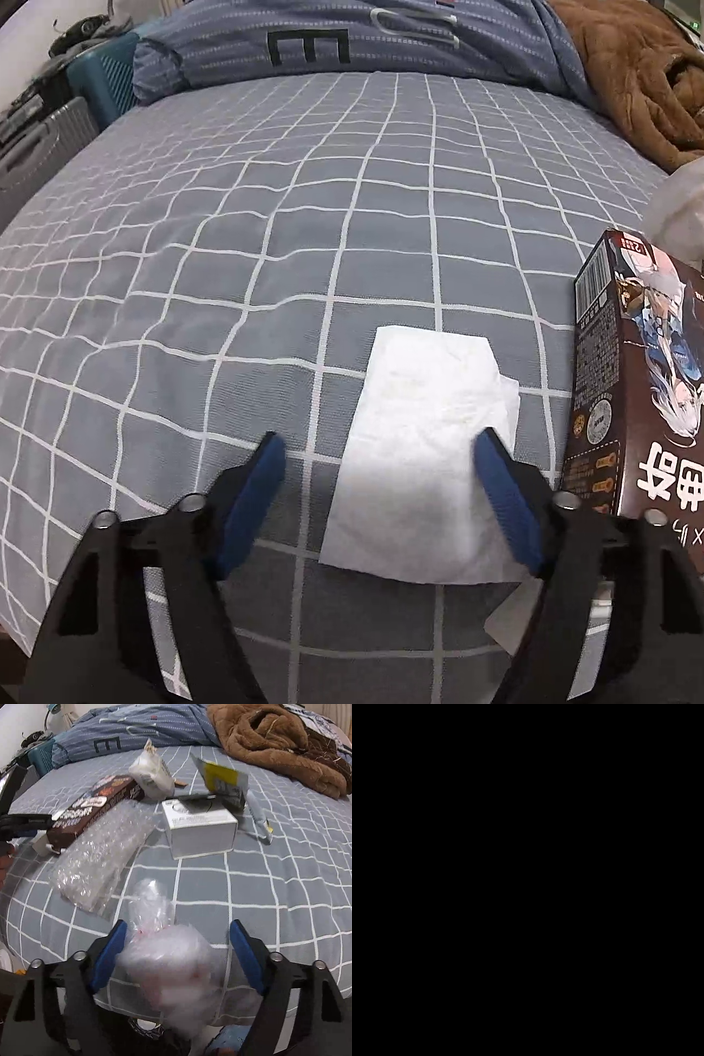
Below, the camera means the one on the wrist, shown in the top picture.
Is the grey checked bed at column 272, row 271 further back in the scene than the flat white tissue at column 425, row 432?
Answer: yes
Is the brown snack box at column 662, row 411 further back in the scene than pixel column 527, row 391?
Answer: no
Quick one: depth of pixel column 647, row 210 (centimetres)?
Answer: 20.6cm
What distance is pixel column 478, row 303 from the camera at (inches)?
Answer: 5.9in
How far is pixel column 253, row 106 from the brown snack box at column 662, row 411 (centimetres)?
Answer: 53.3cm
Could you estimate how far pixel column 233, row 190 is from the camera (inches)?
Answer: 8.6in
